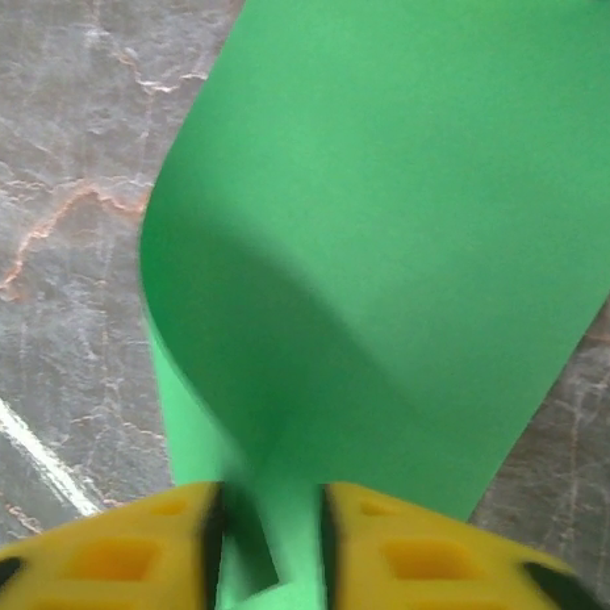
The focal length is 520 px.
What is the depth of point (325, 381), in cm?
11.1
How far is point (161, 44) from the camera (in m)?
0.131
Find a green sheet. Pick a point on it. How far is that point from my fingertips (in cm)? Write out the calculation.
Where the fingertips would meet: pixel (274, 504), depth ≈ 9.3 cm
Green sheet: pixel (408, 193), depth ≈ 10.4 cm
Ahead = object depth - fingertip depth = 10.4 - 9.3 = 1.1 cm
Right of the fingertips ≈ 2.7 cm
Down from the fingertips ≈ -5.9 cm
Distance = √(ahead² + right² + down²) = √(1.1² + 2.7² + (-5.9)²) = 6.6 cm
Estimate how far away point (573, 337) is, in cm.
9.5
